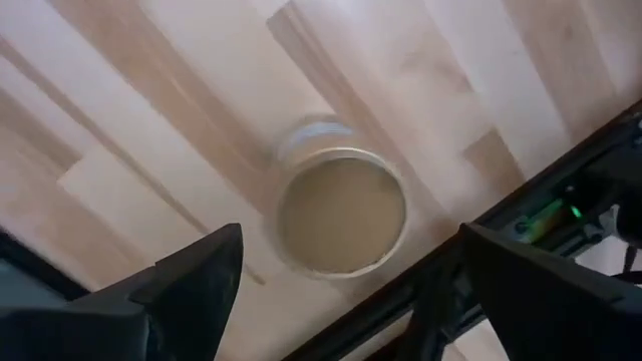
**Question:** Tell me the gap between the fingertips and the tan jar located at (x=341, y=212).
**Answer:** roughly 2.1 centimeters

